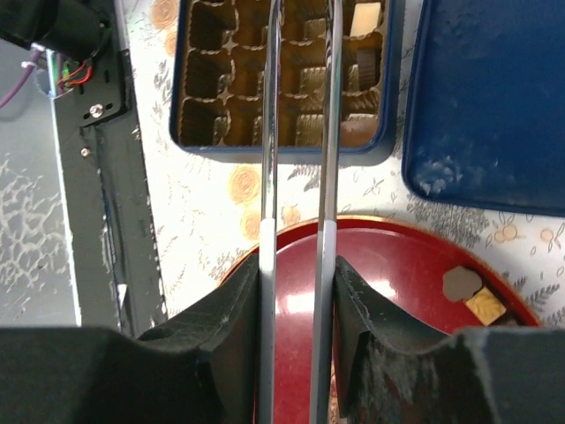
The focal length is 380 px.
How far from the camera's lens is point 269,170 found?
12.7 cm

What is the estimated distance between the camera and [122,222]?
42.5 cm

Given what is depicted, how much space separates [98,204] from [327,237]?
38.8cm

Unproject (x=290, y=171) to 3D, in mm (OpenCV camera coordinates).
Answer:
(8, -36, 348)

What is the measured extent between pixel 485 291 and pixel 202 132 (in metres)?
0.268

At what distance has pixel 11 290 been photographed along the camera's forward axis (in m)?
0.492

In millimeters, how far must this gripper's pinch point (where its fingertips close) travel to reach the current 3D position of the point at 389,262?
176

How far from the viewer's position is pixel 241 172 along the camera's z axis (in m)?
0.369

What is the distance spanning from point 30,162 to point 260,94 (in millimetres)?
330

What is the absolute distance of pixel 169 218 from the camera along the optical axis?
40.1 cm

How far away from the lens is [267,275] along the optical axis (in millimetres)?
118

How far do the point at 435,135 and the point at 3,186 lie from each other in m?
0.529

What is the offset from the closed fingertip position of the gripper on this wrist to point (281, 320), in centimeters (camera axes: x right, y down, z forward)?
(-0.7, 7.7, 19.2)

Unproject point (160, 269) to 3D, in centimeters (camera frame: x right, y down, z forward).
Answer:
(-12.7, 6.0, 40.3)

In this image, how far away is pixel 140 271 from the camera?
412 mm

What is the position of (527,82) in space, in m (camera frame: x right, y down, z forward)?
(0.181, -0.096, 0.273)

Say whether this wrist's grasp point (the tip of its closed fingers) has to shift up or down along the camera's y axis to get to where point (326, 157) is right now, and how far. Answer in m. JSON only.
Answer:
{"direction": "up", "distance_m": 0.038}

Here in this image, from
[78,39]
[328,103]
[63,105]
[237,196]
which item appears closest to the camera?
[328,103]

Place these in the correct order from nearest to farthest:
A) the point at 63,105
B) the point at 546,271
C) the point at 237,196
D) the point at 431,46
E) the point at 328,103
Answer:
the point at 328,103, the point at 546,271, the point at 431,46, the point at 237,196, the point at 63,105

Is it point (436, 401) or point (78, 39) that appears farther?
point (78, 39)

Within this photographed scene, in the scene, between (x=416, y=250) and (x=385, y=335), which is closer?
(x=385, y=335)

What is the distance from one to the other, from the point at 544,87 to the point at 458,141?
68 mm

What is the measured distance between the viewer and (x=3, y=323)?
495 millimetres

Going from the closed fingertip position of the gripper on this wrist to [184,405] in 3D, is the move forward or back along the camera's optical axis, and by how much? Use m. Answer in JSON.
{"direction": "back", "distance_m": 0.095}

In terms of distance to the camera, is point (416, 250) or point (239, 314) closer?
point (239, 314)

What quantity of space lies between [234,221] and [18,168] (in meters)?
0.326

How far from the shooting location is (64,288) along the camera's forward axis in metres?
0.453
